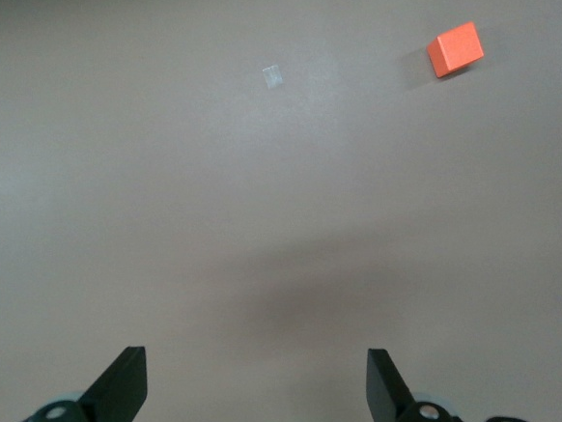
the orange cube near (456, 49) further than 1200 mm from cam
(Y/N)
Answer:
N
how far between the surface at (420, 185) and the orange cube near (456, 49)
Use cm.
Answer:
19.4
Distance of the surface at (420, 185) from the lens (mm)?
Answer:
571
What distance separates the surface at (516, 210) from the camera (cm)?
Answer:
56.5
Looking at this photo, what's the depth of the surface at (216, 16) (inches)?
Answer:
22.0
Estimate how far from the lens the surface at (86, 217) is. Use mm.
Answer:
618
